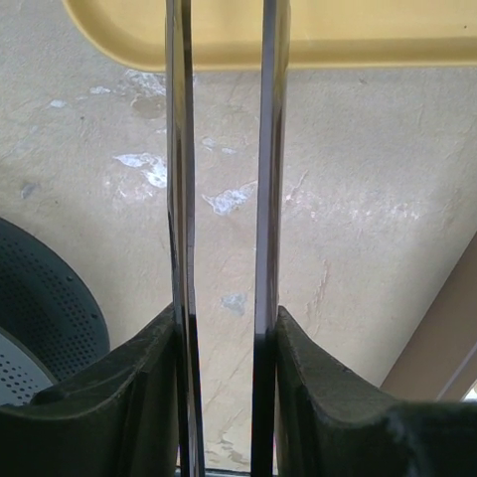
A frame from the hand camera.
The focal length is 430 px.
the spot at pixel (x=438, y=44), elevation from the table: 0.021 metres
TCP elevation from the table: 0.096 metres
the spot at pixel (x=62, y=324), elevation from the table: 0.000 metres
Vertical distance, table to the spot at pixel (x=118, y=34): 0.020 metres
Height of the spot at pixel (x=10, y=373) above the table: 0.067 metres
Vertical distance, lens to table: 0.211 metres
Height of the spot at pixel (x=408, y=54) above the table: 0.025 metres
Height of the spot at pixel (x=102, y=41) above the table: 0.027 metres
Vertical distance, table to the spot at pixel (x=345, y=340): 0.000 metres
